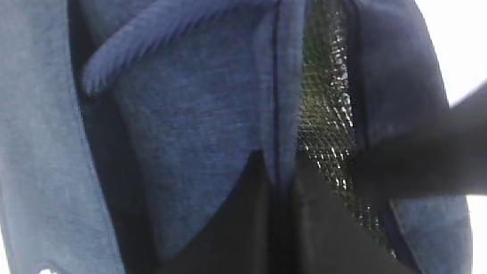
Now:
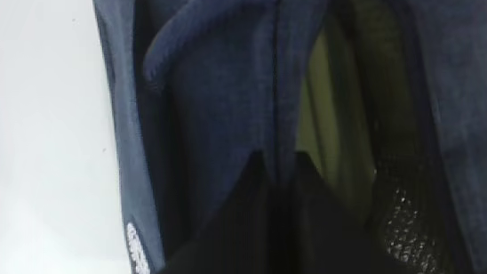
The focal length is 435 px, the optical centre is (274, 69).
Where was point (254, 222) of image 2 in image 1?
on the gripper
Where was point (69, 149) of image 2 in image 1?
out of view
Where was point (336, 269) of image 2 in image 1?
on the gripper
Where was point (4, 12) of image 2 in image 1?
out of view
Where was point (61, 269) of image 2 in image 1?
out of view
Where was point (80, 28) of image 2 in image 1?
out of view
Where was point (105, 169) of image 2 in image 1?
out of view
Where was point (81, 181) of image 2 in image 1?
out of view
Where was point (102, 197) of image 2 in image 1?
out of view
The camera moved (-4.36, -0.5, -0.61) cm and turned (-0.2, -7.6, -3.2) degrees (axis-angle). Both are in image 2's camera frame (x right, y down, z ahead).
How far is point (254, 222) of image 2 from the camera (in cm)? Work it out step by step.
Match in image 1: it moves with the camera, so can't triangulate
Depth ≈ 8.2 cm
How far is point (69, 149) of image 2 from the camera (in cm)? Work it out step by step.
Match in image 1: out of view, so can't triangulate
Depth ≈ 24.8 cm
